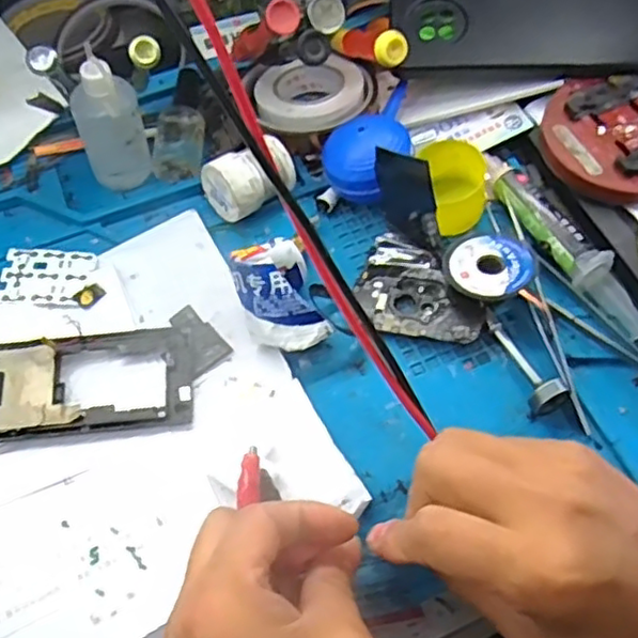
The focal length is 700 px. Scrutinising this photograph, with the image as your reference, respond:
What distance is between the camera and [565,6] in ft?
1.350

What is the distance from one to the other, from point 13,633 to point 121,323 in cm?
15.3

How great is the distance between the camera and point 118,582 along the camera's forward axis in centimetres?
30.1

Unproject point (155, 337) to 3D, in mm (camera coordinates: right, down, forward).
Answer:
(-84, 9, 356)

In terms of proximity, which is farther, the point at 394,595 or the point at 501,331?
the point at 501,331

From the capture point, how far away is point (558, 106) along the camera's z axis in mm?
387

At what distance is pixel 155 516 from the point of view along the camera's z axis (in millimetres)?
315

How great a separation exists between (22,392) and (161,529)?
0.098 m

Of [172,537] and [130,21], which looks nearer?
[172,537]

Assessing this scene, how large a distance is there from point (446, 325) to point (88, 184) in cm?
23.2

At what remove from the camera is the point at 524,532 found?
0.241m

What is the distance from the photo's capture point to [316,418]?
33.3 centimetres

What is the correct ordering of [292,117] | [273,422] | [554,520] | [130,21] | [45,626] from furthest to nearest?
[130,21]
[292,117]
[273,422]
[45,626]
[554,520]

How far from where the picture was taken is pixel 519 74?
405 millimetres

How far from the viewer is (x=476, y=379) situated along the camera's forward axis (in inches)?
13.78

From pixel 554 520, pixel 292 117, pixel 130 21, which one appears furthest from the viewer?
pixel 130 21

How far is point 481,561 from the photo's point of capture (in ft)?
0.792

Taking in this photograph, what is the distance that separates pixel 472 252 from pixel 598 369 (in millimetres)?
85

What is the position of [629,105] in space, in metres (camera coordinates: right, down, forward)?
(0.170, -0.117, 0.385)

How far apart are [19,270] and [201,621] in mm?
236

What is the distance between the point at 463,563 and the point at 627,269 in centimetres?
19.1

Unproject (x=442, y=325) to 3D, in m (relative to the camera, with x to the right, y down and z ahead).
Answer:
(0.062, 0.003, 0.353)
